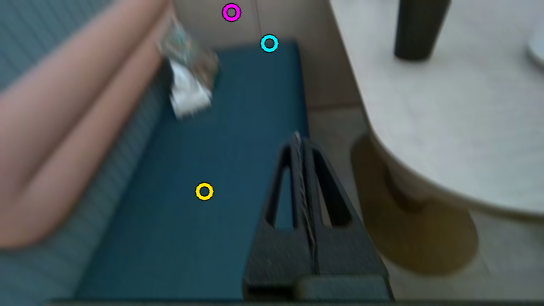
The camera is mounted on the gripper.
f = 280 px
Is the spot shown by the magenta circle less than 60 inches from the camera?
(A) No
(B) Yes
(B)

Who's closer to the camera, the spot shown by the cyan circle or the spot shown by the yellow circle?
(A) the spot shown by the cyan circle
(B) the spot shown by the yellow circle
(B)

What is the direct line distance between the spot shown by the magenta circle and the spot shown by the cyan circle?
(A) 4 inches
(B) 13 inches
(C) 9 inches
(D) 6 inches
(C)

